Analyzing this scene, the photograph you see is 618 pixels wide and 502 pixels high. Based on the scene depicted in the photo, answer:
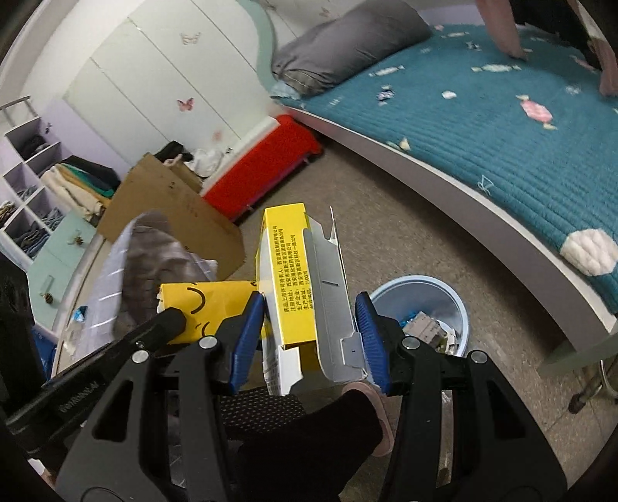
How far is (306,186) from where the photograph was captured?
1430 mm

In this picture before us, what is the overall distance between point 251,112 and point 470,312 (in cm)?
172.3

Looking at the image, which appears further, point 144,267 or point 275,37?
point 275,37

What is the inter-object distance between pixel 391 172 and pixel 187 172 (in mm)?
1284

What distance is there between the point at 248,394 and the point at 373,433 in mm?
312

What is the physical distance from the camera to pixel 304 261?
10.2cm

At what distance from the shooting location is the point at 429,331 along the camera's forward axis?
0.535 m

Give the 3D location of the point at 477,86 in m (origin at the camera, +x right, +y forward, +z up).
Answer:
(0.449, 0.421, 0.407)

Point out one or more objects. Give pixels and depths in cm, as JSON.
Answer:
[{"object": "yellow box", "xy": [288, 278], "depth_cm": 9.8}, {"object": "bin", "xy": [423, 306], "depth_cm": 54.9}, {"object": "wrapper", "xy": [216, 305], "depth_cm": 15.6}]

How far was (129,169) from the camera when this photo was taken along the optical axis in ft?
4.374

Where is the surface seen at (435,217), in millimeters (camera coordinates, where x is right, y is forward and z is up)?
(463, 796, 75)

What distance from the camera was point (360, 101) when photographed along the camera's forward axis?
727 millimetres

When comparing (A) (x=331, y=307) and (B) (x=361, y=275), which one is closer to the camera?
(A) (x=331, y=307)

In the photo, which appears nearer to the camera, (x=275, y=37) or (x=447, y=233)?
(x=447, y=233)

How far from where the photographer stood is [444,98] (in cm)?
47.3

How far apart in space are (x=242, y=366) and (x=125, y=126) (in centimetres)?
193.4

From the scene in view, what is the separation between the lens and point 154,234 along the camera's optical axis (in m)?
0.311

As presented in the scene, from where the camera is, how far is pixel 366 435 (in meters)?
0.376
